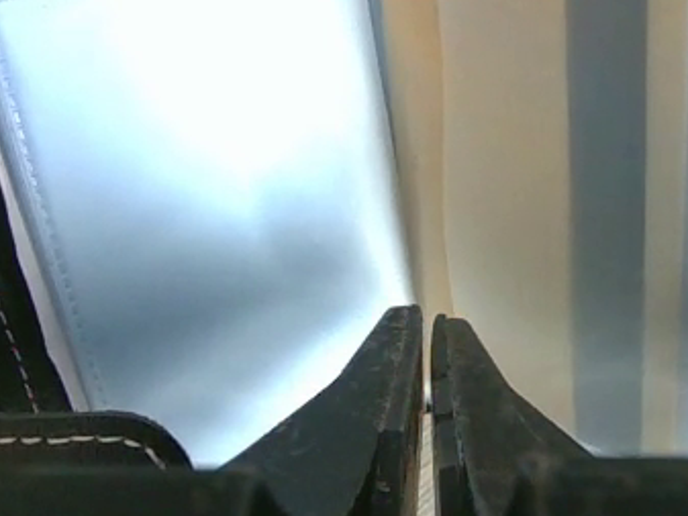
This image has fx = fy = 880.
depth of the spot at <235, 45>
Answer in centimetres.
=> approx. 13.2 cm
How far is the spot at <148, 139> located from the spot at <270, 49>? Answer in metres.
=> approx. 0.024 m
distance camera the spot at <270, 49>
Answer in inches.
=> approx. 5.3 in
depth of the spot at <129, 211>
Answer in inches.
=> approx. 5.0 in
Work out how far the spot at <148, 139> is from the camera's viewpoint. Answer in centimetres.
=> approx. 12.6 cm
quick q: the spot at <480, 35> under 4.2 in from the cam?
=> no
